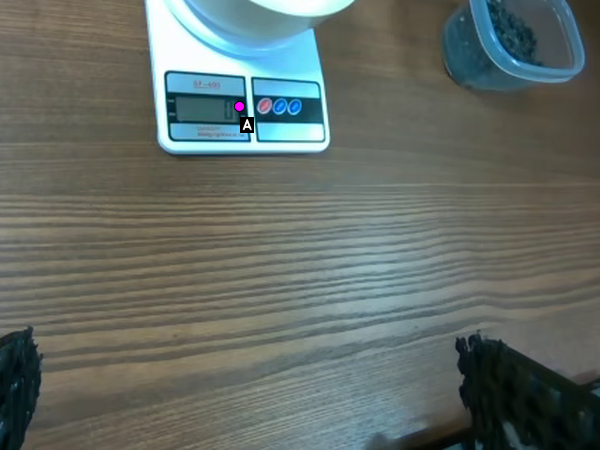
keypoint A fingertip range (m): 0.29
